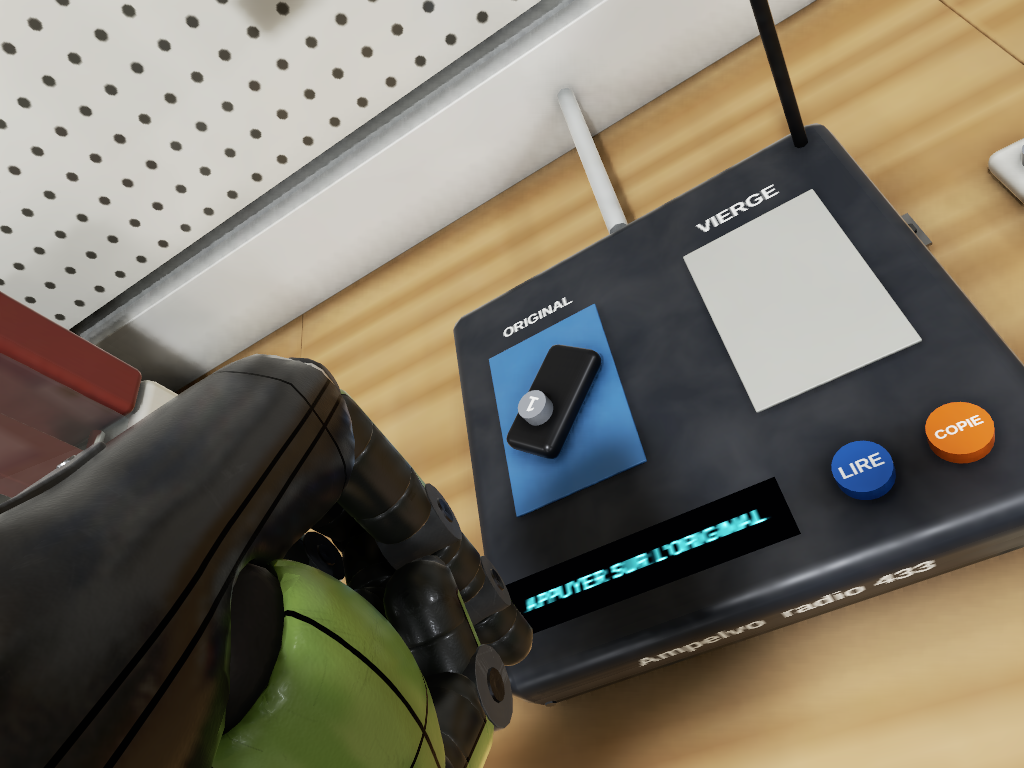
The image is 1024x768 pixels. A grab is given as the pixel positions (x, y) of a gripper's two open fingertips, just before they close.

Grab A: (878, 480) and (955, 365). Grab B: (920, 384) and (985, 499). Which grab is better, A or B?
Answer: B

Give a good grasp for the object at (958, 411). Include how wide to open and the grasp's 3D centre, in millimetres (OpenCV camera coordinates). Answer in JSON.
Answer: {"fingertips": [[924, 498], [989, 374]], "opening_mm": 62, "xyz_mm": [187, 21, 295]}

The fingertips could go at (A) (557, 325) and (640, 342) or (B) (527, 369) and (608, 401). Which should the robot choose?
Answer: B

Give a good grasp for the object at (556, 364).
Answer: [[516, 394], [598, 419]]

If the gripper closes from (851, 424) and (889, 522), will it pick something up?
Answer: Yes

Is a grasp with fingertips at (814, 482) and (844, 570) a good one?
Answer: No

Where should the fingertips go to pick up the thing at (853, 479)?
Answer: [[847, 416], [881, 534]]

